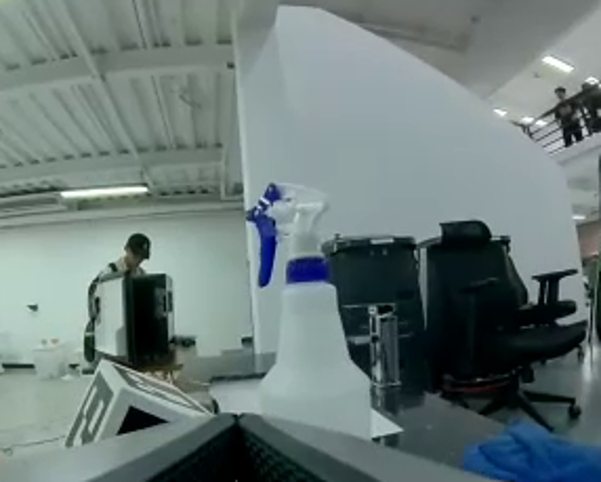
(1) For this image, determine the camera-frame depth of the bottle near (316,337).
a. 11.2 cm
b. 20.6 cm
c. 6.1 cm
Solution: b.
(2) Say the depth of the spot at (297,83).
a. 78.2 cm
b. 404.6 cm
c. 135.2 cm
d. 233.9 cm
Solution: d.
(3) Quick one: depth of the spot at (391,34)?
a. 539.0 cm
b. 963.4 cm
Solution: a.
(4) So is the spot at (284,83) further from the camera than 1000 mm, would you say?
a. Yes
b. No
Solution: a.
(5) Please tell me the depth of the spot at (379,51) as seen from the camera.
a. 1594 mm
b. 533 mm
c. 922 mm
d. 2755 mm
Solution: d.
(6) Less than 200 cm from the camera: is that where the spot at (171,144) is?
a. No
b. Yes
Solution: a.
